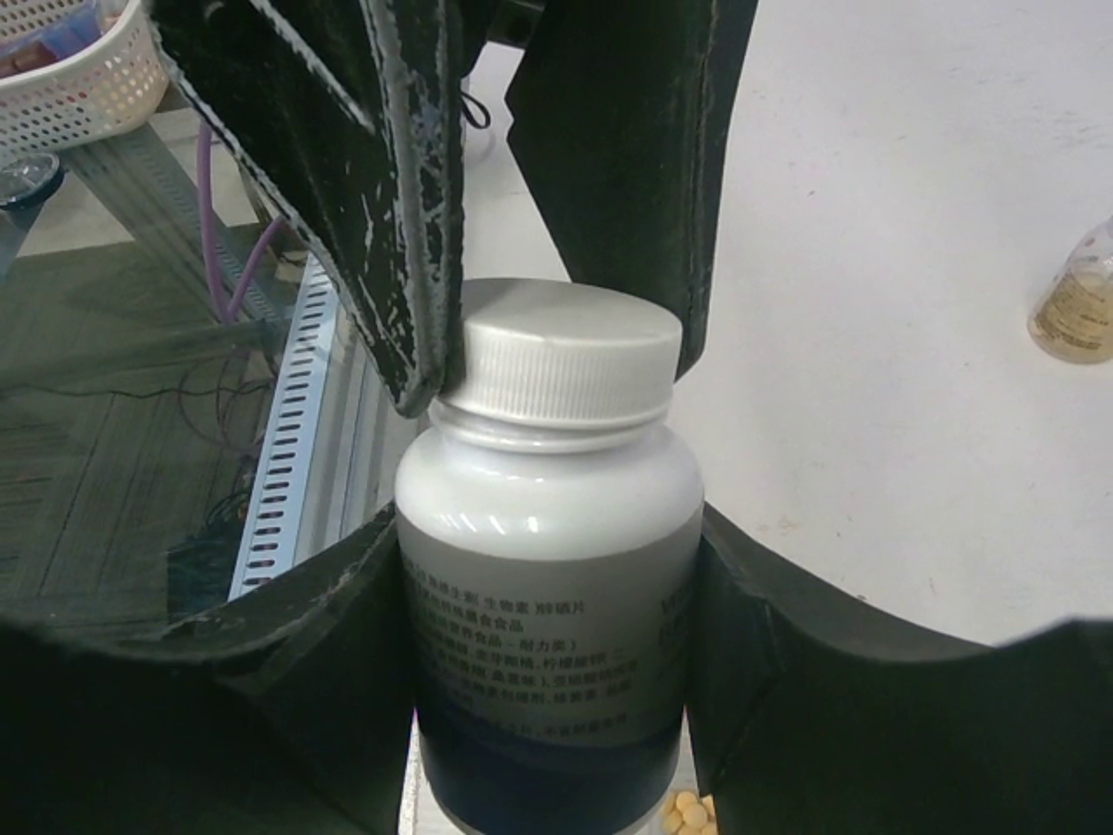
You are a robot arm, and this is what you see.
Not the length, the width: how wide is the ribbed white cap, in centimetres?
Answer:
3.1 cm
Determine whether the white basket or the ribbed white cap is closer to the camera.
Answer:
the ribbed white cap
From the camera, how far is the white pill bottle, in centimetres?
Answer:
9.4 cm
